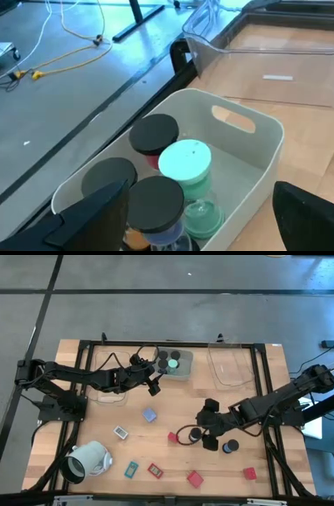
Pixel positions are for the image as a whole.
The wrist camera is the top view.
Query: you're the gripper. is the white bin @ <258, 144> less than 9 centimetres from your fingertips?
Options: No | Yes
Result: No
